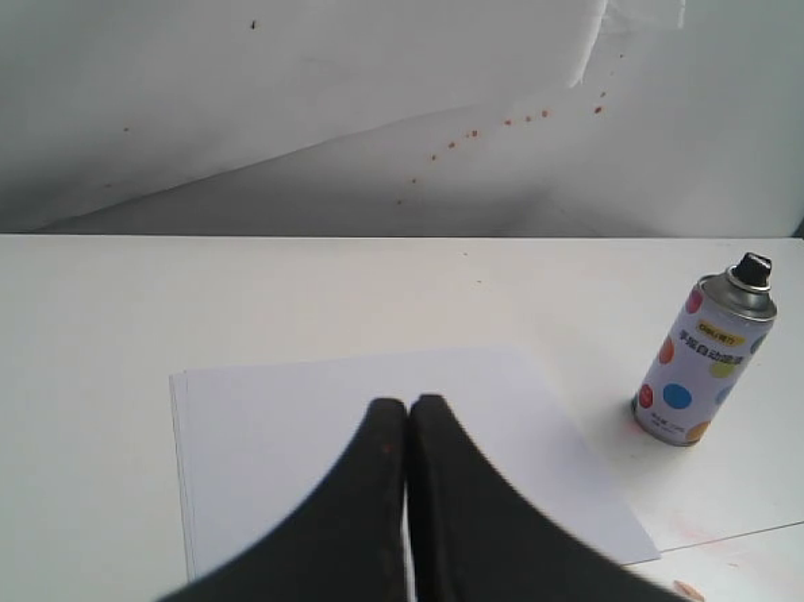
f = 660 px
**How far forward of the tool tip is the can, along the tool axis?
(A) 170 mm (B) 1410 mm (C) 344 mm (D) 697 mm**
C

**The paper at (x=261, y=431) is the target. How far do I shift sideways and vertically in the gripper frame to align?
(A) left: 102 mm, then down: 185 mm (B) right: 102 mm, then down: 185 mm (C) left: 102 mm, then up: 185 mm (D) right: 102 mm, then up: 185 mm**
A

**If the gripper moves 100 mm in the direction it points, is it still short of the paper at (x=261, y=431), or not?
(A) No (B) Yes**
B

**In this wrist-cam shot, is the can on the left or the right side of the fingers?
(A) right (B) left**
A

